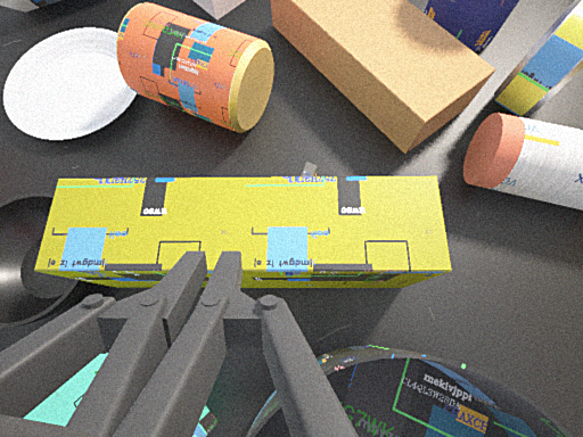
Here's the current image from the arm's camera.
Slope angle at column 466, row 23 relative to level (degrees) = 90
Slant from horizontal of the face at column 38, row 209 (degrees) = 62
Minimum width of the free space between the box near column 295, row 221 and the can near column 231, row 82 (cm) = 6.9
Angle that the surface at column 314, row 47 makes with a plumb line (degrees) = 0
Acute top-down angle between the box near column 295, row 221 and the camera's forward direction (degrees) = 85
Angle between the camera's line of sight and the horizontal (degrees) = 71
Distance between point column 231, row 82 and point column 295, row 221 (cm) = 12.2
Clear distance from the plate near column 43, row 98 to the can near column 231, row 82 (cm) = 0.6
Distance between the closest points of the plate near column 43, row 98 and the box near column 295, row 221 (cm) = 9.0
